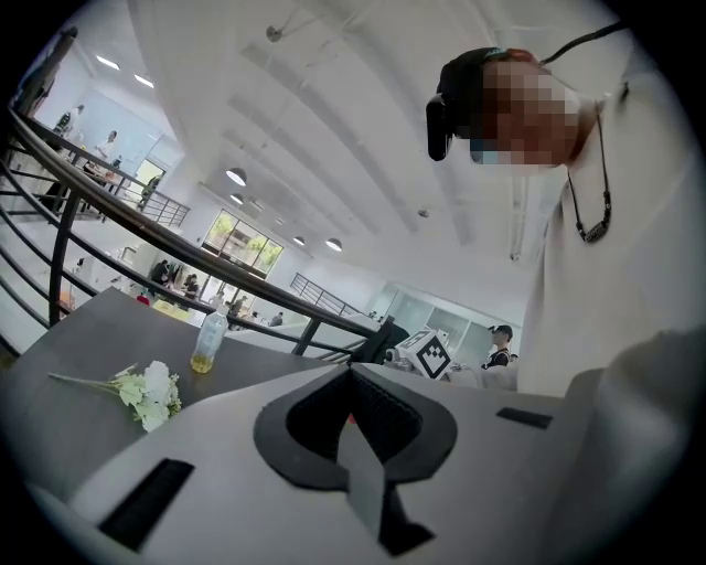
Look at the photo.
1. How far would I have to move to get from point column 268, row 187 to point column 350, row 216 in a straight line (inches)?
Around 124.1in.
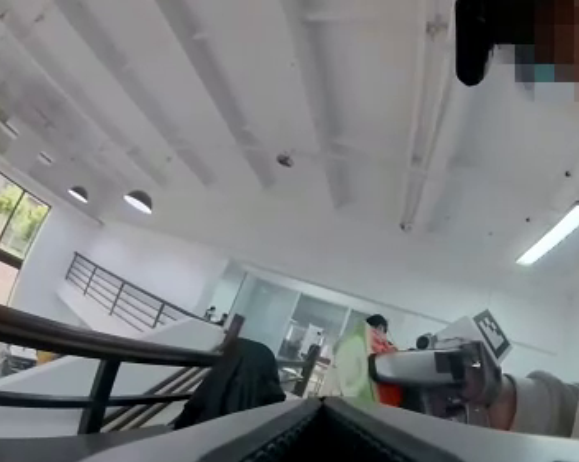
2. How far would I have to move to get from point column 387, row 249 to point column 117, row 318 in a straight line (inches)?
Around 223.3in.
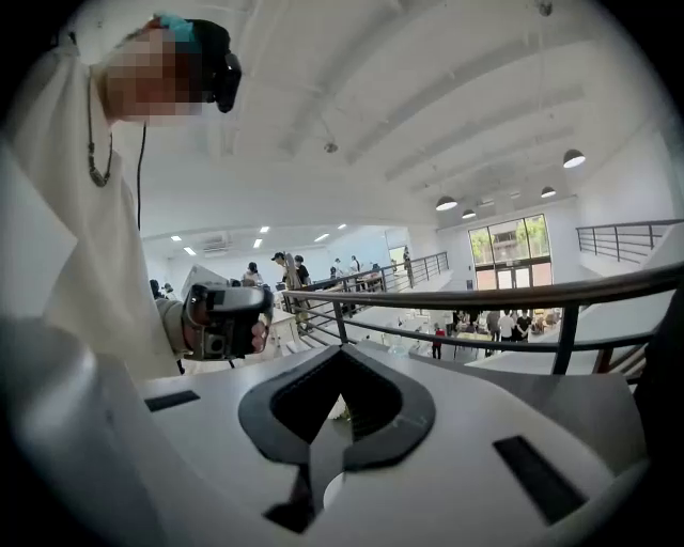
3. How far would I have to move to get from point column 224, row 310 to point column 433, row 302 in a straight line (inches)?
Around 29.7in.
